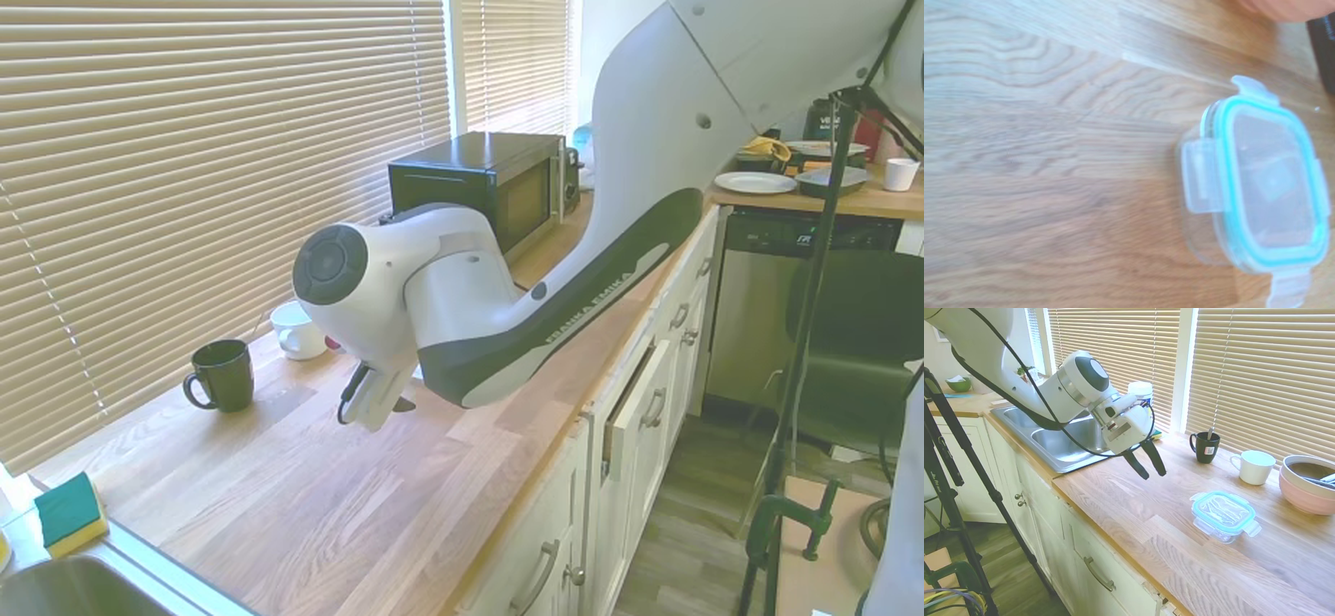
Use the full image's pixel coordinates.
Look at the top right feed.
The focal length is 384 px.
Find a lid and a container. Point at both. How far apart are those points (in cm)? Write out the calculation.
Lid: at (1271, 193), depth ≈ 29.9 cm
Container: at (1205, 242), depth ≈ 29.3 cm
Difference across the image ≈ 6.4 cm
Depth difference = 29.9 - 29.3 = 0.6 cm
Total distance = √(difference across the image² + depth difference²) = √(6.4² + 0.6²) = 6.4 cm
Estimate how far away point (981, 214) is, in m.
0.212
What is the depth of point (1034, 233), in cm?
22.8
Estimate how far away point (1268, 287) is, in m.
0.352
